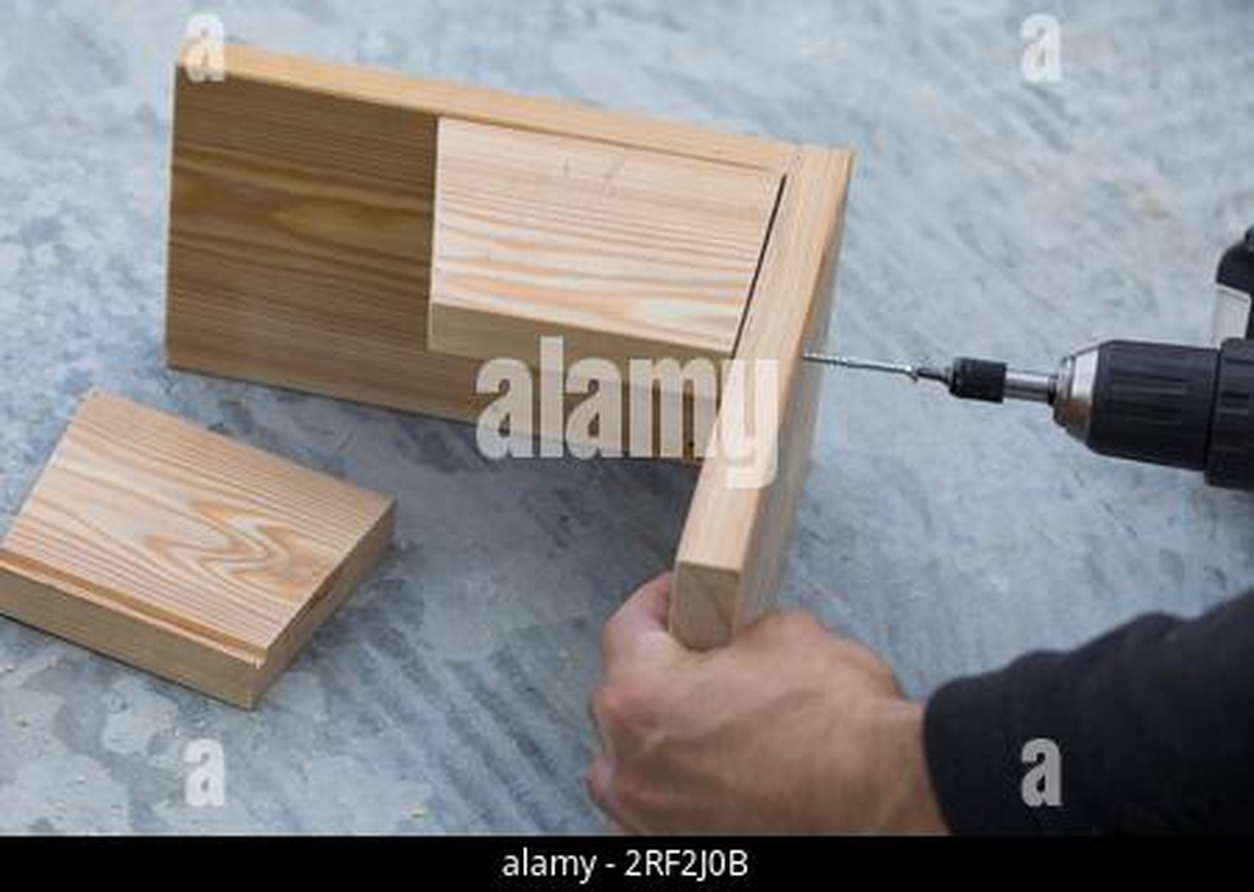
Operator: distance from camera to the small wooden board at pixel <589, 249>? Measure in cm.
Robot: From the viewpoint of this photo, the small wooden board at pixel <589, 249> is 135 centimetres away.
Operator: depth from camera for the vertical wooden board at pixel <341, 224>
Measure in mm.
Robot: Looking through the camera, the vertical wooden board at pixel <341, 224> is about 1429 millimetres away.
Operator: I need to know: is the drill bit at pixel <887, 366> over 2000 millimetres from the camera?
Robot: no
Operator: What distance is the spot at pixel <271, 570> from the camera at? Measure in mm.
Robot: The distance from the camera to the spot at pixel <271, 570> is 1364 millimetres.
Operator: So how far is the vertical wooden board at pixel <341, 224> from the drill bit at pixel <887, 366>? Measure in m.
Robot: A straight line from the vertical wooden board at pixel <341, 224> to the drill bit at pixel <887, 366> would be 0.23 metres long.
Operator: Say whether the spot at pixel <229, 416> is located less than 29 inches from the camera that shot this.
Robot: no
